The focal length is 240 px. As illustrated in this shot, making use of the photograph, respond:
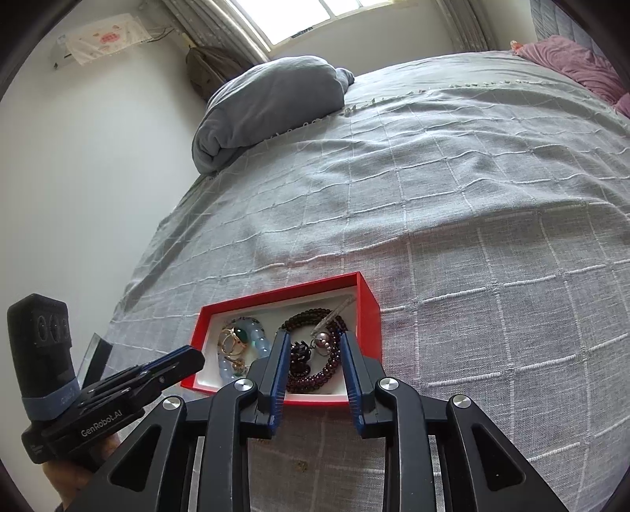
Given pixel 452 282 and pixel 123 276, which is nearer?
pixel 452 282

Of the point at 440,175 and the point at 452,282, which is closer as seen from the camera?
the point at 452,282

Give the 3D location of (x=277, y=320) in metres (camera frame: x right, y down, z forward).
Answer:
(-0.034, 0.037, 0.203)

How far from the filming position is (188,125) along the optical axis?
4.870ft

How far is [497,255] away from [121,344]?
735mm

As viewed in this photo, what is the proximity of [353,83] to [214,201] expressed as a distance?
0.83 metres

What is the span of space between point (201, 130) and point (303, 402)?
814 millimetres

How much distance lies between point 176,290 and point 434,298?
0.45 metres

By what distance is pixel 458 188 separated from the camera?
23.1 centimetres

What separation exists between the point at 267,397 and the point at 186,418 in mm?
31

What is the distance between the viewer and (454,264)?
189 millimetres

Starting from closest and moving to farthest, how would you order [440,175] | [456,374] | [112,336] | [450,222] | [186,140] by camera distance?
[456,374] → [450,222] → [440,175] → [112,336] → [186,140]

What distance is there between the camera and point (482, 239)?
18.5 cm

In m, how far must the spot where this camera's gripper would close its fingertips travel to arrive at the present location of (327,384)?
0.04

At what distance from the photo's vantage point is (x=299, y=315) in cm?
19.4

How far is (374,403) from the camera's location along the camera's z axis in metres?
0.07

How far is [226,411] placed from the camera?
0.07m

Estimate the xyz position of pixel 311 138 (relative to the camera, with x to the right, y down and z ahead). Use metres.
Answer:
(-0.013, -0.348, 0.541)

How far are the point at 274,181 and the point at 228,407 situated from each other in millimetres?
476

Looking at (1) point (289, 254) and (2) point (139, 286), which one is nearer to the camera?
(1) point (289, 254)

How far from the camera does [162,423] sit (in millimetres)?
55

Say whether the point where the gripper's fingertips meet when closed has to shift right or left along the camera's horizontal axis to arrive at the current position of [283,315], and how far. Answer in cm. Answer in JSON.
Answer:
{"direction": "left", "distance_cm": 2.9}

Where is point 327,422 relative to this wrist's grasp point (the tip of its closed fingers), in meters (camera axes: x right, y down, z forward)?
(0.007, 0.078, 0.039)

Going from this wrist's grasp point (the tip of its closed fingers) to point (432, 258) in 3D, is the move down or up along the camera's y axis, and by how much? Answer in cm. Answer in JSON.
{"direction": "up", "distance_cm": 5.3}

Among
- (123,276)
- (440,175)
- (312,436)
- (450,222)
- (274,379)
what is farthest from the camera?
(123,276)

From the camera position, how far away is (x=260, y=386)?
81 mm

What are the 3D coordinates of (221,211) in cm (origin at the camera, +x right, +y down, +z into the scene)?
(-22.4, -15.5, 52.4)
